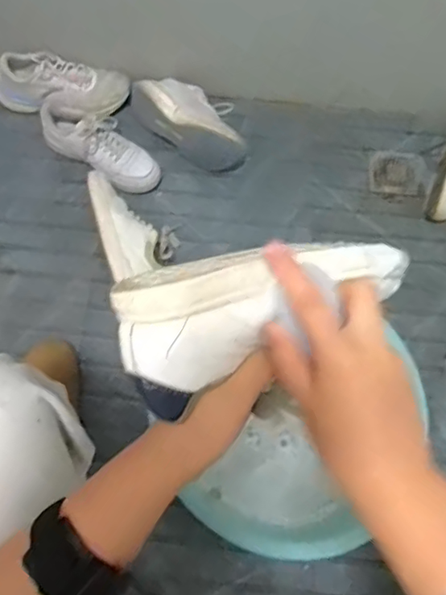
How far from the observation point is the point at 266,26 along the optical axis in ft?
3.649

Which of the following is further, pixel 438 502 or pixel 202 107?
pixel 202 107

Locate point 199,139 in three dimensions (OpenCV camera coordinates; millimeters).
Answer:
(-42, -280, 928)

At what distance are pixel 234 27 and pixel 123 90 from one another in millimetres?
302

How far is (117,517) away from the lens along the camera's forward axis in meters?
0.335

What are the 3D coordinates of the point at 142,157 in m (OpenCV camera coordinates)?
(-0.138, -0.240, 0.892)

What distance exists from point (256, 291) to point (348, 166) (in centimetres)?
73.2

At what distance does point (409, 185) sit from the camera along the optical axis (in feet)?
3.228

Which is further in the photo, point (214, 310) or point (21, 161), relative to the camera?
point (21, 161)

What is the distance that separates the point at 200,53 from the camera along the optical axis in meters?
1.098

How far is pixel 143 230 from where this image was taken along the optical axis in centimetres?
83.8

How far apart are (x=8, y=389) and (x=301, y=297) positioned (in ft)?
0.735

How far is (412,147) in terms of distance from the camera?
40.13 inches

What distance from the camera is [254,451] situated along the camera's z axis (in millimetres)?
759

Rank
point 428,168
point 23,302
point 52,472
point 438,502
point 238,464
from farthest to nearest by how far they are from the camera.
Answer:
1. point 428,168
2. point 23,302
3. point 238,464
4. point 52,472
5. point 438,502

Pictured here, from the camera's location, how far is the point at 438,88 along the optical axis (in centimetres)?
104.4

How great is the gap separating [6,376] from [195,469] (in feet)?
0.525

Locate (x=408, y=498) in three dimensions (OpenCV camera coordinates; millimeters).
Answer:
(101, 109, 312)

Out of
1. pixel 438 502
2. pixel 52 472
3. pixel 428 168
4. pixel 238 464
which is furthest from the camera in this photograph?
pixel 428 168

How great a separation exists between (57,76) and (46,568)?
2.720 ft

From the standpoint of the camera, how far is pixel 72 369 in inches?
31.79

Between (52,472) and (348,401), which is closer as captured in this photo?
(348,401)

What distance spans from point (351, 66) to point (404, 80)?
107 mm
